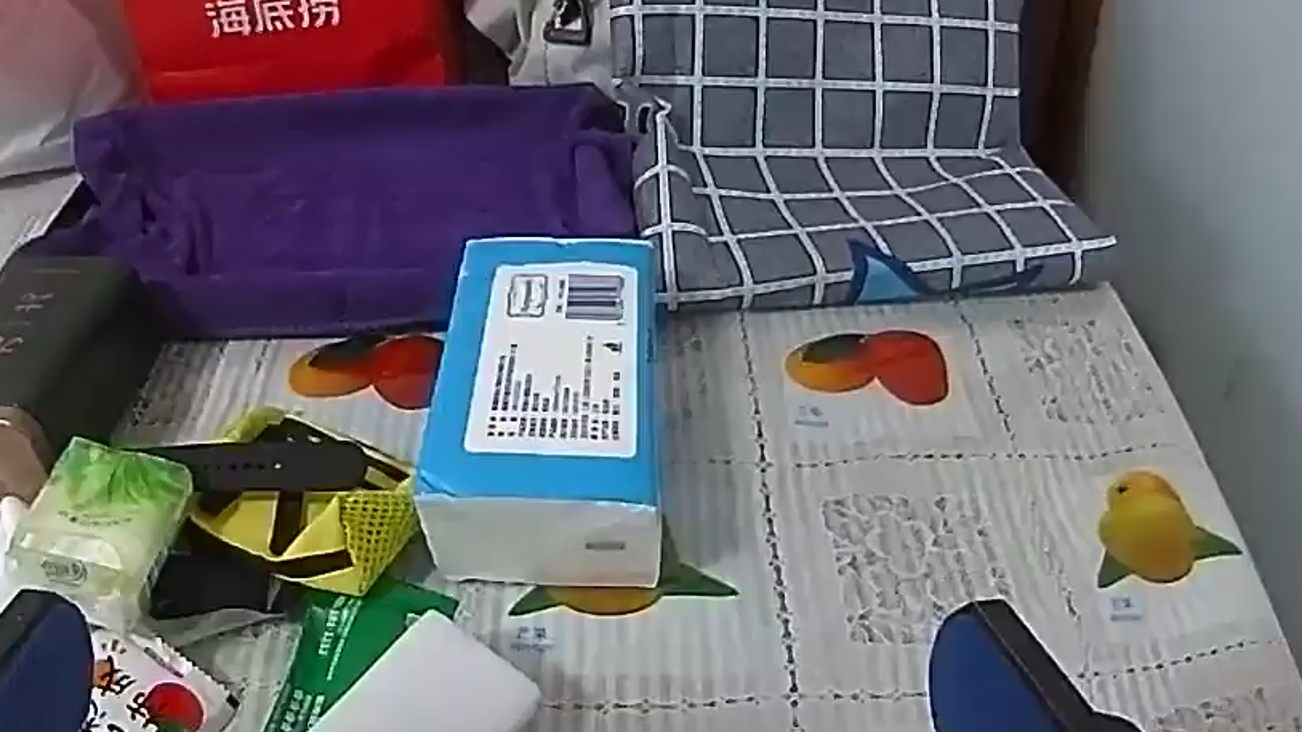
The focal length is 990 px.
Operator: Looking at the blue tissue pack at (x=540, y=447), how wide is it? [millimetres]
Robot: Approx. 88 millimetres
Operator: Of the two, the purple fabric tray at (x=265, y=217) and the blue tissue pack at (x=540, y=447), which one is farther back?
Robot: The purple fabric tray
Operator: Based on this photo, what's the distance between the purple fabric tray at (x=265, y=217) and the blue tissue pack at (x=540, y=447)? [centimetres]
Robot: Approx. 30.1 centimetres
